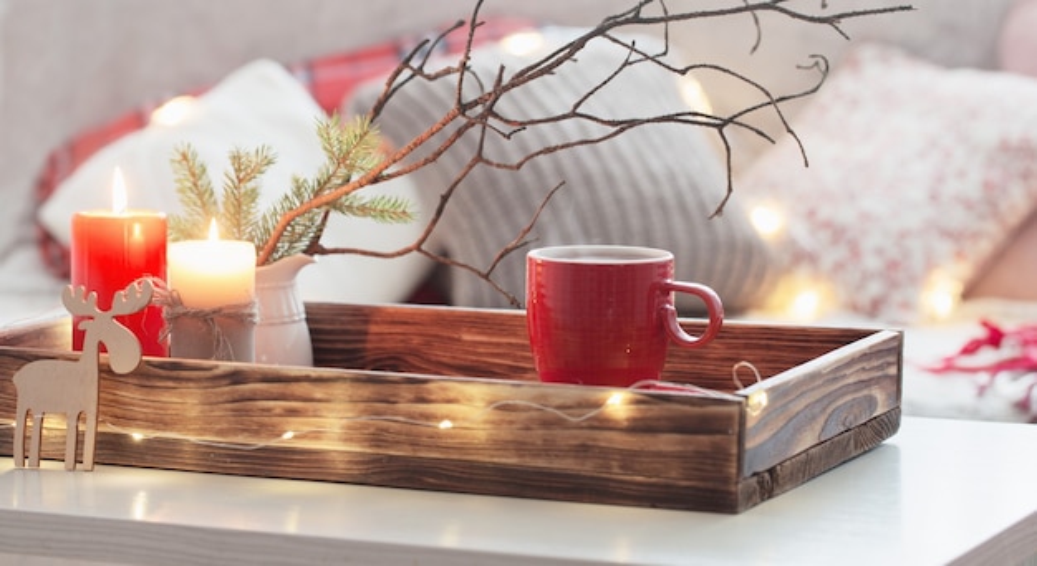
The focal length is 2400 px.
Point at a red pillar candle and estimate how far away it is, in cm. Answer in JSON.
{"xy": [120, 262], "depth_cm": 155.1}
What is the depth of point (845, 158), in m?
2.47
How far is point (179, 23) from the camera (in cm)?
279.9
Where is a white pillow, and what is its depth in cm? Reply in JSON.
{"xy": [249, 126], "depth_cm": 243.0}
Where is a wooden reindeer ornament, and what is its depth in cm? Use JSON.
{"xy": [78, 374], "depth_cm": 145.2}
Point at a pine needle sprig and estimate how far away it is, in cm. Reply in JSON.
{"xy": [295, 202], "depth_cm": 162.5}
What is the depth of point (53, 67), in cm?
275.9
